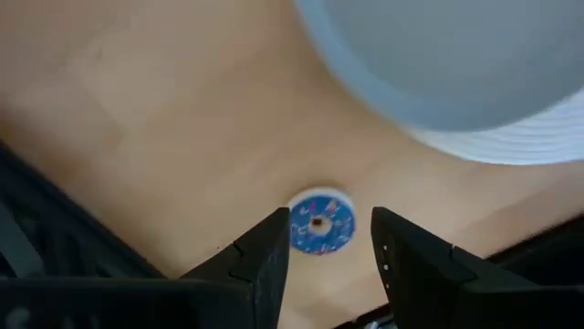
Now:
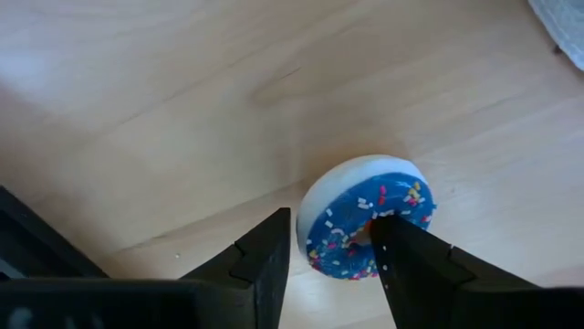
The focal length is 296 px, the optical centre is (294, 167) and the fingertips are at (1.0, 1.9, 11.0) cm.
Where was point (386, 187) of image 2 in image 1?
[328, 205]
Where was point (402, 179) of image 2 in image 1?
[337, 200]
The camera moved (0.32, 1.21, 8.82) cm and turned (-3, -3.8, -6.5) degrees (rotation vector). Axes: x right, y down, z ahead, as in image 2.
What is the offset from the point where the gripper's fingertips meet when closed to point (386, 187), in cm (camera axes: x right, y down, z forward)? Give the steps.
In image 1: (328, 205)
Lens distortion: small
Corrected for the turn = (328, 205) rotated by (3, 3.8, 6.5) degrees = (344, 194)
Disparity in x = 344 - 386 = -42 px
Pixels from centre = 344 - 294 = 50 px
Depth = (focal length * move right - pixels from centre * move ahead) / disparity = (296 * 0.32 - 50 * 8.82) / (-42) = (94.72 - 441) / (-42) = -346.28 / (-42) = 8.2 cm
Right of the camera = (x - centre x) * depth / focal length = (386 - 294) * 8.2 / 296 = 2.5 cm
Down from the camera = (y - centre y) * depth / focal length = (187 - 167) * 8.2 / 296 = 0.6 cm
From the fingertips = (right, down, depth) - fingertips = (2.5, 0.6, 8.2) - (1.0, 1.9, 11.0) = (1.5, -1.3, -2.8) cm
Would closing now pinch that exact spot? no
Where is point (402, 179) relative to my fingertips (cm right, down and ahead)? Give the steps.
In image 1: (337, 200)
Lens distortion: small
Corrected for the turn = (337, 200) rotated by (3, 3.8, 6.5) degrees = (354, 190)
Disparity in x = 354 - 402 = -48 px
Pixels from centre = 354 - 294 = 60 px
Depth = (focal length * move right - pixels from centre * move ahead) / disparity = (296 * 0.32 - 60 * 8.82) / (-48) = (94.72 - 529.2) / (-48) = -434.48 / (-48) = 9.1 cm
Right of the camera = (x - centre x) * depth / focal length = (402 - 294) * 9.1 / 296 = 3.3 cm
Down from the camera = (y - centre y) * depth / focal length = (179 - 167) * 9.1 / 296 = 0.4 cm
From the fingertips = (right, down, depth) - fingertips = (3.3, 0.4, 9.1) - (1.0, 1.9, 11.0) = (2.3, -1.5, -1.9) cm
Would closing now pinch that exact spot? no
